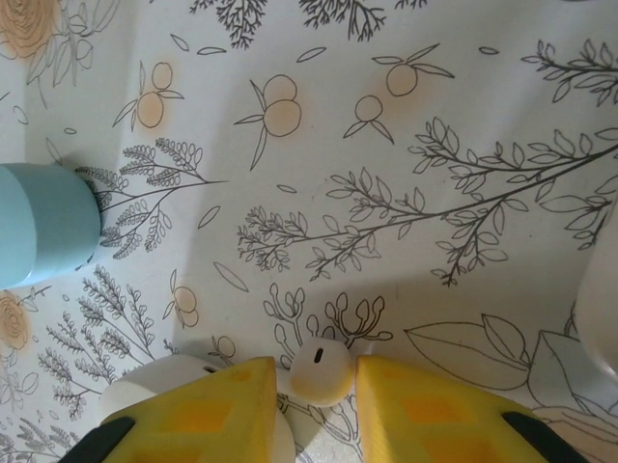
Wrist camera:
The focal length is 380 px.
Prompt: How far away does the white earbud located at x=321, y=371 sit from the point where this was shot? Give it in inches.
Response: 3.5 inches.

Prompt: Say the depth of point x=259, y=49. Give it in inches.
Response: 3.7 inches.

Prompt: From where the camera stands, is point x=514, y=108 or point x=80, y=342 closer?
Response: Point x=514, y=108.

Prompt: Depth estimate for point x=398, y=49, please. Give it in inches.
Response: 3.1 inches.

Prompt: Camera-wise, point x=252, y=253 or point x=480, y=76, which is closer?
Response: Point x=480, y=76.

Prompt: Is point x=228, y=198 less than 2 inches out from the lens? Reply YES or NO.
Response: NO.

